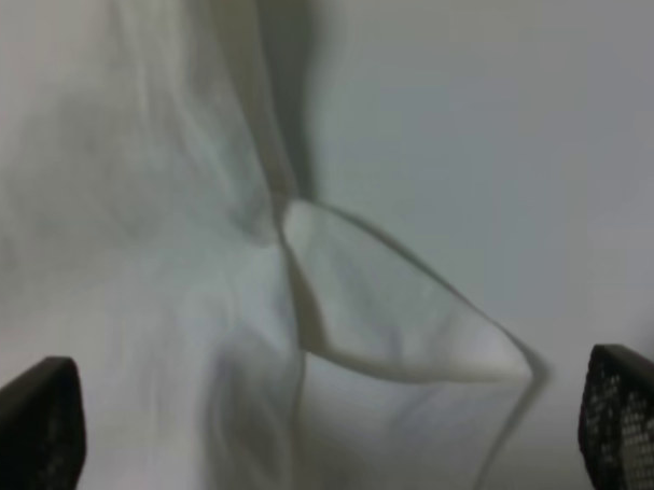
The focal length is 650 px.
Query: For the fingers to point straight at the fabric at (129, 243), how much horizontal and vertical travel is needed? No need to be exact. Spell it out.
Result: Fifty-three millimetres to the left, then five millimetres up
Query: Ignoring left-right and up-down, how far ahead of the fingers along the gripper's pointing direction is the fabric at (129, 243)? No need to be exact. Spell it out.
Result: Sixty-three millimetres
